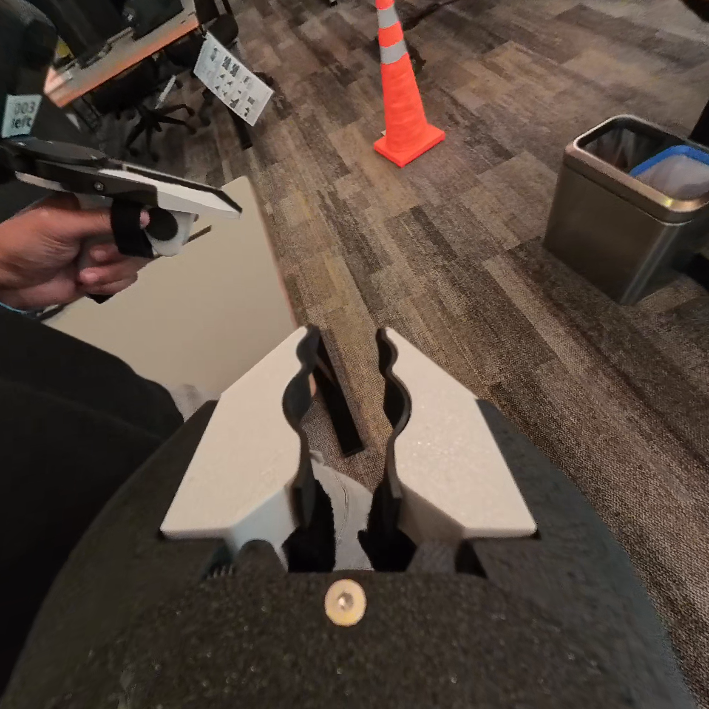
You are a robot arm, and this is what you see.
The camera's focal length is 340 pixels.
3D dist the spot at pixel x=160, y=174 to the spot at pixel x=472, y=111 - 2.19 m
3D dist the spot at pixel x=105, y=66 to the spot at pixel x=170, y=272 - 2.06 m
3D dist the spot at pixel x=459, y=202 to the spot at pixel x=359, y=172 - 0.66 m
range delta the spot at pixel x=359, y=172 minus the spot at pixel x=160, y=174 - 1.68 m
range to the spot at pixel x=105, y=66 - 2.01 m
